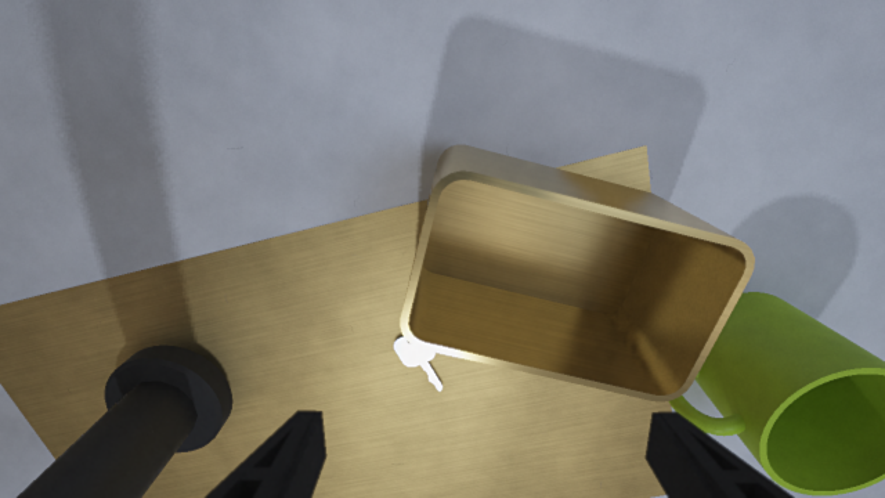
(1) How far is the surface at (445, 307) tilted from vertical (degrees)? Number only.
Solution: 0
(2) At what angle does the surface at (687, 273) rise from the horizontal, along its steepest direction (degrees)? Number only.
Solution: 90
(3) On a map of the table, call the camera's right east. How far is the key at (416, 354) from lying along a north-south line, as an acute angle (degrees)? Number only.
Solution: 31
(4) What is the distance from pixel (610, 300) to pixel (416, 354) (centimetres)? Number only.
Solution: 14.6
